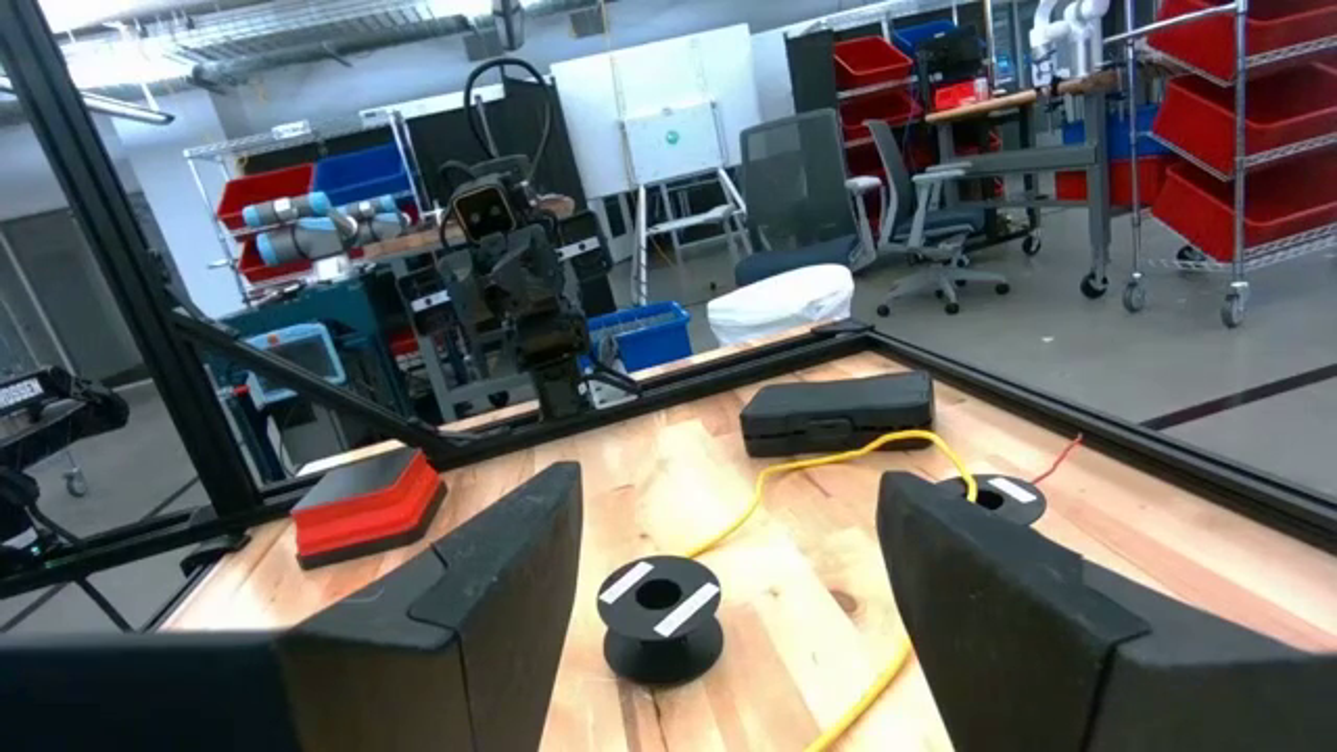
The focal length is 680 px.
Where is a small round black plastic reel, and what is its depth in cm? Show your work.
Position in the image: (661, 592)
Opposite edges: (660, 556), (660, 684)
Span in pixels = 684 - 556 = 128 px
True span ≈ 6.9 cm
Depth = focal length * true span / span in pixels = 680 * 6.9 / 128 = 36.7 cm
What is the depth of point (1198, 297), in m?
2.835
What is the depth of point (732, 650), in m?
0.369
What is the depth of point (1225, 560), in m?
0.348
